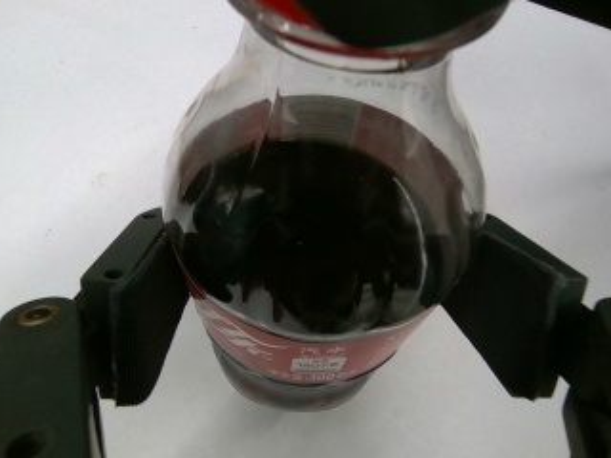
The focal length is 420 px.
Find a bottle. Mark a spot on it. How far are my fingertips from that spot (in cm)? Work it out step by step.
Where the fingertips would meet: at (319, 236), depth: about 11.2 cm
Bottle: at (325, 184), depth: about 6.7 cm
Ahead = object depth - fingertip depth = 6.7 - 11.2 = -4.5 cm
Right of the fingertips: about -0.3 cm
Down from the fingertips: about -0.9 cm
Straight-line distance = sqrt(ahead^2 + right^2 + down^2) = sqrt((-4.5)^2 + (-0.3)^2 + (-0.9)^2) = 4.6 cm
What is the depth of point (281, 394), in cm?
10.9
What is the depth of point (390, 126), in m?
0.065
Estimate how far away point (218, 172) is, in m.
0.073
